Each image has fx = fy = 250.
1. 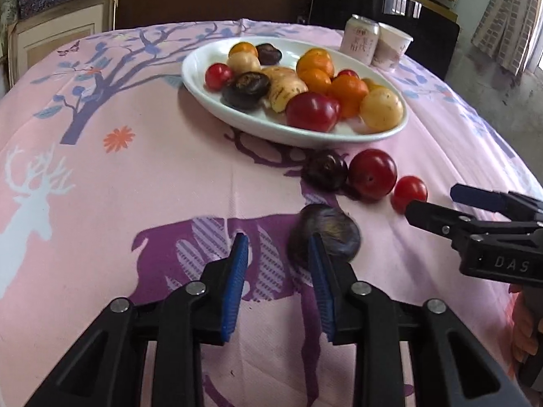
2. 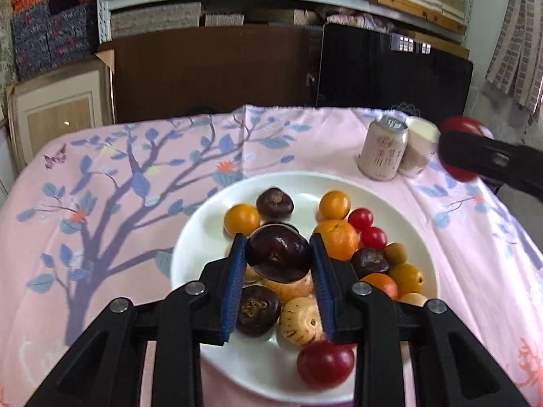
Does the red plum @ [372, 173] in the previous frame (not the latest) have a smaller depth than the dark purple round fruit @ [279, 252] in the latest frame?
No
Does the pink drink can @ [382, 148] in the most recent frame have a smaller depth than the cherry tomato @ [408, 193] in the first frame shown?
No
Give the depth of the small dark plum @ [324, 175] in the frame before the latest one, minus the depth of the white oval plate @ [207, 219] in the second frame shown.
-75 mm
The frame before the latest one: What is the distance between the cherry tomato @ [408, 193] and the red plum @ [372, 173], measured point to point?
38 mm
